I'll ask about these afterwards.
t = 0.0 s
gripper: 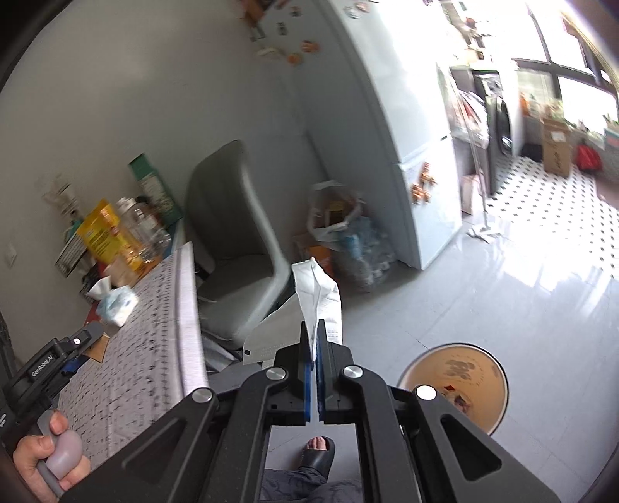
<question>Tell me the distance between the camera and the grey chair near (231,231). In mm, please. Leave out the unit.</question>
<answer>968</answer>
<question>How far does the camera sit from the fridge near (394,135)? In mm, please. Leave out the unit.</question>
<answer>708</answer>
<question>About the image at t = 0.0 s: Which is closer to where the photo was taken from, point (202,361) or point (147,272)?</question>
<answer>point (202,361)</answer>
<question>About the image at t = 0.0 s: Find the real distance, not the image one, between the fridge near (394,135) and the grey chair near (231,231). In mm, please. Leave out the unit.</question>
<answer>749</answer>
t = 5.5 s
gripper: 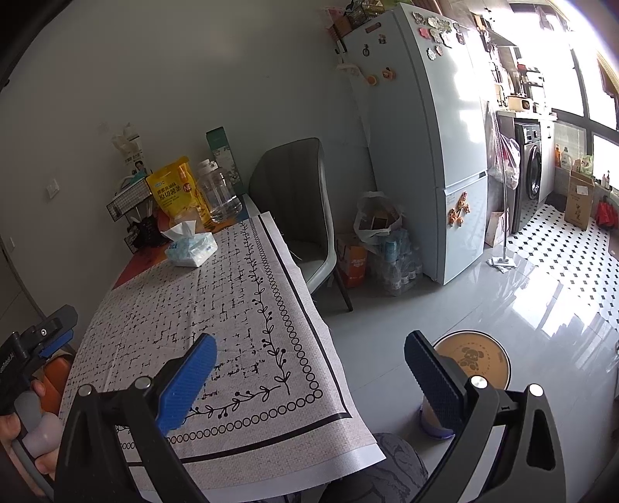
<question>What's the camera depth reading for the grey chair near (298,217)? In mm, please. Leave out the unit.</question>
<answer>1076</answer>
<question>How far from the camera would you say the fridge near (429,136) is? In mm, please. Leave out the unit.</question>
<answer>799</answer>
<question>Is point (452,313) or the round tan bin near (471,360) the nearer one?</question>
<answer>round tan bin near (471,360)</answer>
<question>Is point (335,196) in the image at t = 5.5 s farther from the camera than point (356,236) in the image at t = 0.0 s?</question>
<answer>Yes</answer>
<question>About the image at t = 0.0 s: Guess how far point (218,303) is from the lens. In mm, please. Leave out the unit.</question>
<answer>858</answer>
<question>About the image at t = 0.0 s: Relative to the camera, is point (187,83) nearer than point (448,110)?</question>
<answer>Yes</answer>
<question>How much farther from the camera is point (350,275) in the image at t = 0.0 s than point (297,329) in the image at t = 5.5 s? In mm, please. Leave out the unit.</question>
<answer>907</answer>
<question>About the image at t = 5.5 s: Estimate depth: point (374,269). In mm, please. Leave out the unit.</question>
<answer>1352</answer>
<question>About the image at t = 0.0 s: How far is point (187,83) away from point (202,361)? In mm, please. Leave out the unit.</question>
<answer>1140</answer>
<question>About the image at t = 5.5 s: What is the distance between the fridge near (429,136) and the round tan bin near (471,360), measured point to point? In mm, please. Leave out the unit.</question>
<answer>870</answer>
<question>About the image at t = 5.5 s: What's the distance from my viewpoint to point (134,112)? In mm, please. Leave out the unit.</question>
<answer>747</answer>
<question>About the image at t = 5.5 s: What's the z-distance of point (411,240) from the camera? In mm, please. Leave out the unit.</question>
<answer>1230</answer>
